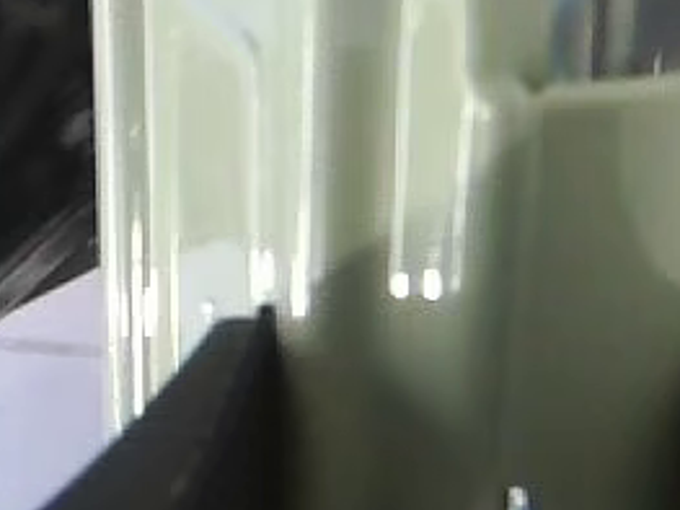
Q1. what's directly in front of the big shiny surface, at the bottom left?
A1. a dark wedge-shaped object

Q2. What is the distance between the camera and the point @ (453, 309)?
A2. The distance between the lens and the point @ (453, 309) is 9.8 cm.

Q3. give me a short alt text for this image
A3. Blurry close-up from a wrist or gripper camera

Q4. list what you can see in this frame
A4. A shiny, pale greenish translucent surface with vertical ridges, a dark wedge shape in front, and black and white areas at the left.

